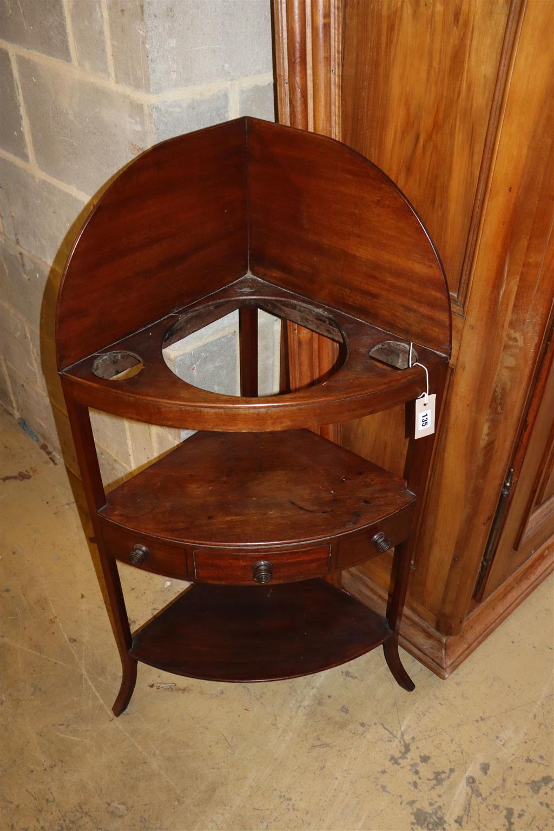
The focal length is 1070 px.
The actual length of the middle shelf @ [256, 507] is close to 56 centimetres.
